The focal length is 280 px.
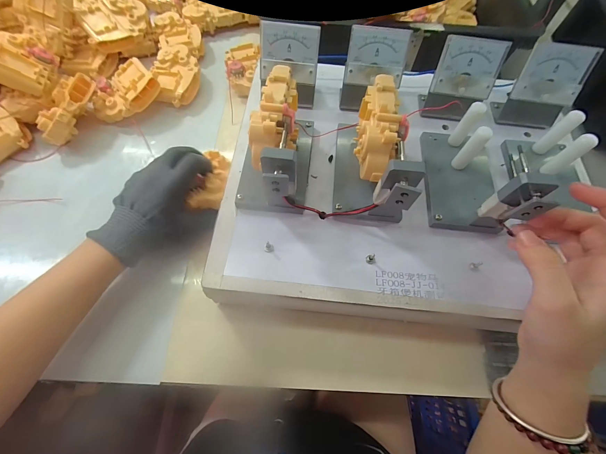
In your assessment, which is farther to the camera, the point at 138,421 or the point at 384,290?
the point at 138,421

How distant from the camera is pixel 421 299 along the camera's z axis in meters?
0.250

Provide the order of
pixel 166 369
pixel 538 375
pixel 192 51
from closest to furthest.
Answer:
pixel 538 375, pixel 166 369, pixel 192 51

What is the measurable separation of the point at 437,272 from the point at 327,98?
0.811ft

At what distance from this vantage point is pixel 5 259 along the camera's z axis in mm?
320

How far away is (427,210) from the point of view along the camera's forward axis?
11.30 inches

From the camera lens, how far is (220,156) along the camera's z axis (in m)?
0.357

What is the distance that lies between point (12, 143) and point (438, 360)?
1.949 ft

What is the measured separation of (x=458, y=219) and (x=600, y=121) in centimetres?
37.4

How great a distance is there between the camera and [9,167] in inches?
14.62

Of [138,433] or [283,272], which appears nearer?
[283,272]

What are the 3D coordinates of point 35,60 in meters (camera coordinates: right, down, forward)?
(-0.367, -0.229, 0.380)

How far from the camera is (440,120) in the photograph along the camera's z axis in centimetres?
34.5

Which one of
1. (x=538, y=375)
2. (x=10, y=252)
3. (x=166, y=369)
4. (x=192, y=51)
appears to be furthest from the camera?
(x=192, y=51)

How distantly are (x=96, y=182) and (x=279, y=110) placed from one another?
0.297 meters

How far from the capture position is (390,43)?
301 millimetres

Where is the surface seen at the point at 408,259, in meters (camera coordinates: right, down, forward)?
(0.101, 0.031, 0.265)

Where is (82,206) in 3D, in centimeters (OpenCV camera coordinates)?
(-28.5, -2.7, 35.8)

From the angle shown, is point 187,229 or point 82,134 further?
point 82,134

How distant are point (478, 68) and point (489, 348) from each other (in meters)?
0.307

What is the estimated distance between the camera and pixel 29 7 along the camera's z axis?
0.393 metres

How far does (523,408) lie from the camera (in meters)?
0.218

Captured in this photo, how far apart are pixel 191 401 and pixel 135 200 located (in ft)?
1.069
